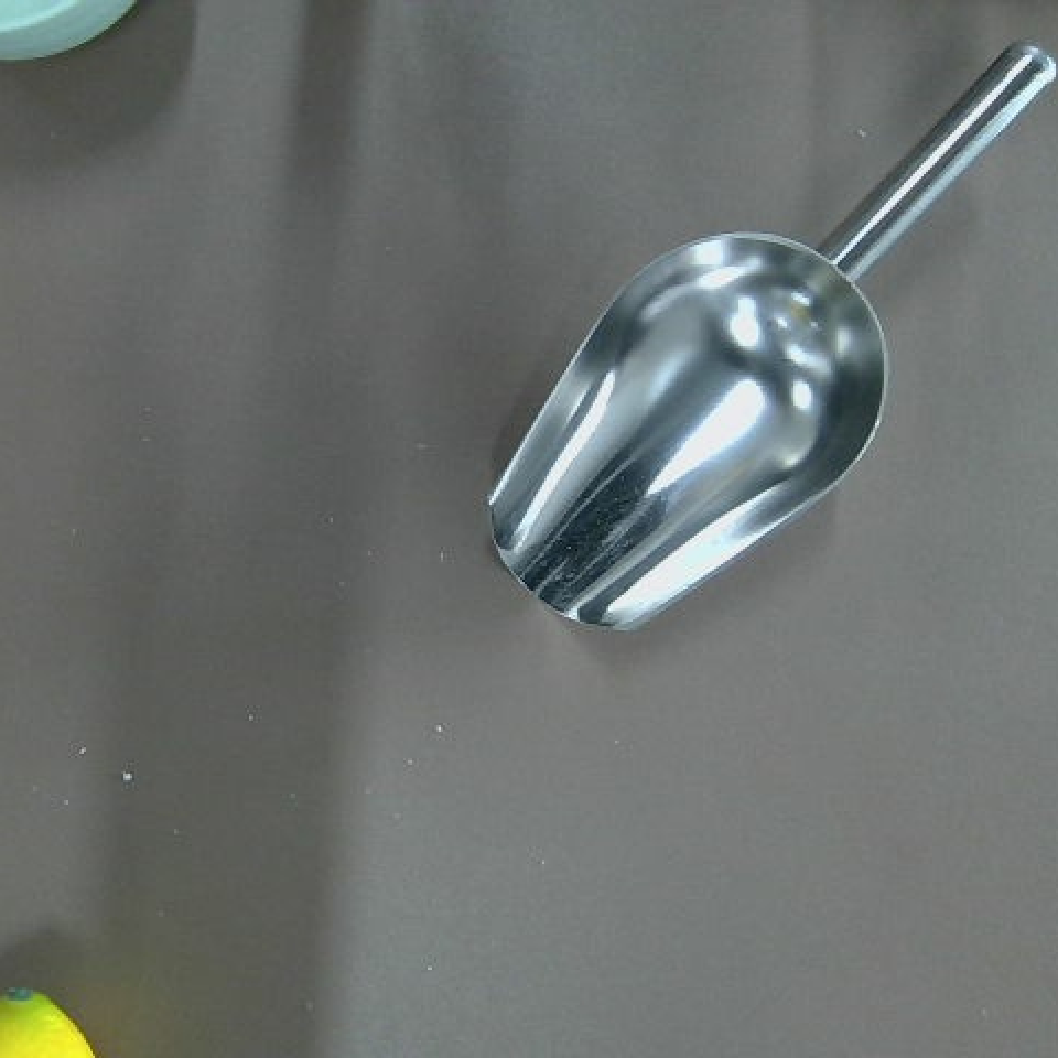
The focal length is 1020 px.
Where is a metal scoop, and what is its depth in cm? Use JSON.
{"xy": [719, 397], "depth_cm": 35.7}
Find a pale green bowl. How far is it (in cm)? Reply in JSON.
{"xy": [18, 42], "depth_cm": 36.3}
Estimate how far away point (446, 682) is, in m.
0.38
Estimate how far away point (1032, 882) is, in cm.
36.6
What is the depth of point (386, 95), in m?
0.39
